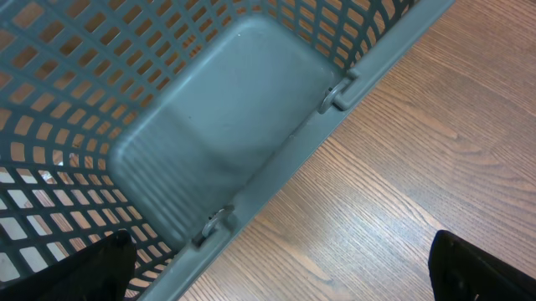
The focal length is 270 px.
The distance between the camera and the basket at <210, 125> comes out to 43.6 centimeters.
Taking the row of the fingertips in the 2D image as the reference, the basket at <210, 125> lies above it.
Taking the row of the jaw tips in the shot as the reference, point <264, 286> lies below it.
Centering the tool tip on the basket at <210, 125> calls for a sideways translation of 9.5 centimeters left.
